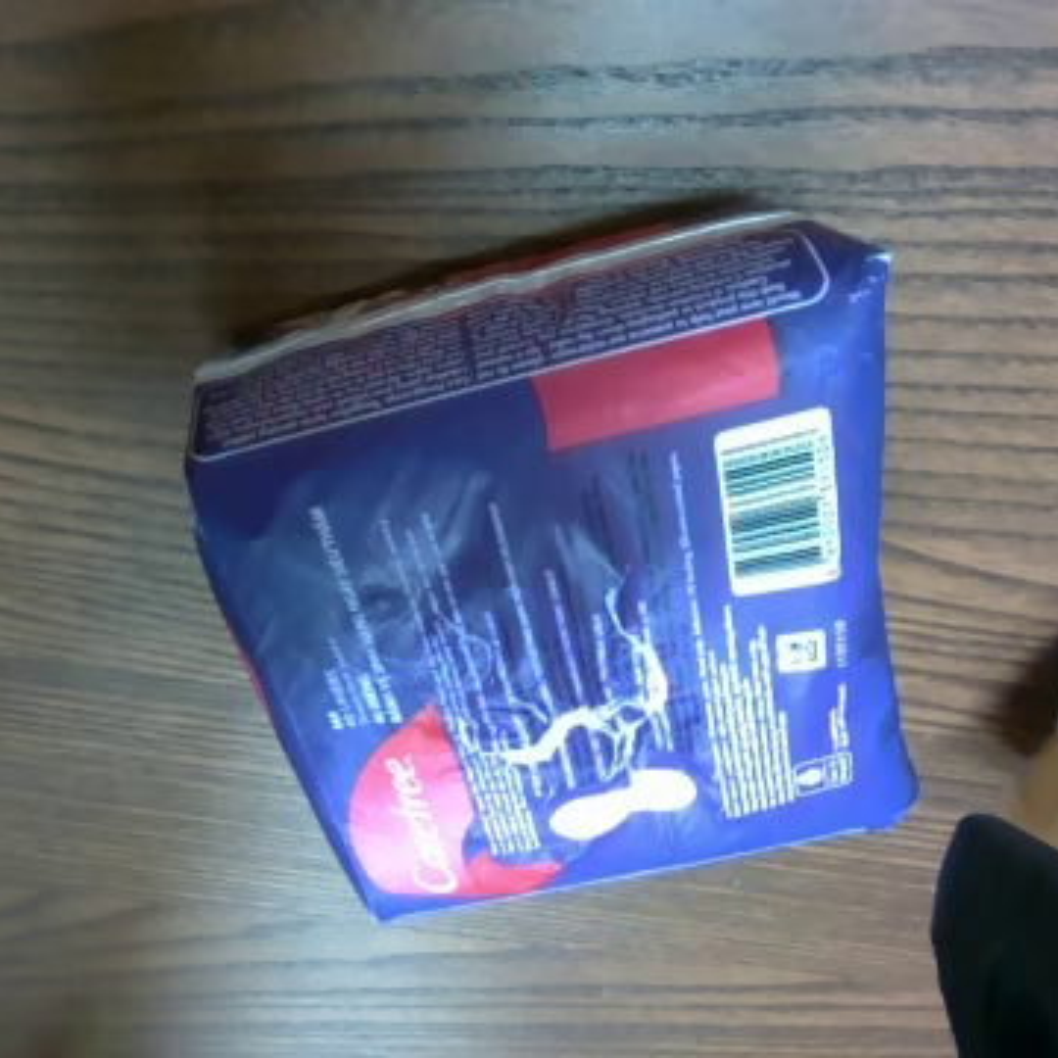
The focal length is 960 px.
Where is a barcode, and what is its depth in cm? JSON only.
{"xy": [771, 454], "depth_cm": 15.4}
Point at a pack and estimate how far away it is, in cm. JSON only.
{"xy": [536, 465], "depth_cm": 15.4}
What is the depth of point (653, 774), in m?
0.190
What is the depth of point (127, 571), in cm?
23.6
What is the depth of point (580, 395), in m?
0.152
